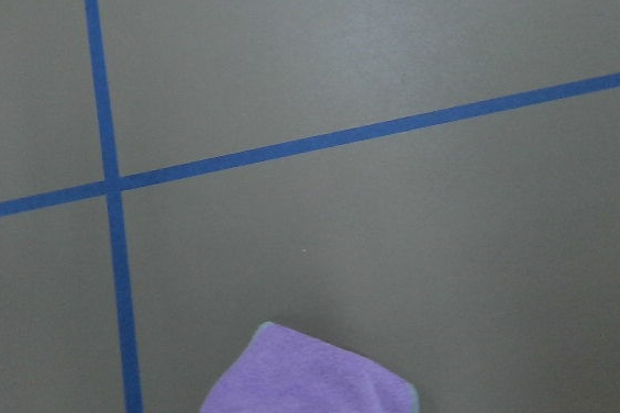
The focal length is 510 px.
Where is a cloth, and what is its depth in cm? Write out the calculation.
Position in the image: (299, 398)
Edge pixels: (211, 390), (414, 390)
Apparent size = 414 - 211 = 203 px
True size ≈ 11.1 cm
Distance from the camera = focal length · true size / apparent size = 510 · 11.1 / 203 = 27.9 cm
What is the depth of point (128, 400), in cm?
30.0
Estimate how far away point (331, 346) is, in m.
0.285
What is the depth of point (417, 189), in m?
0.330
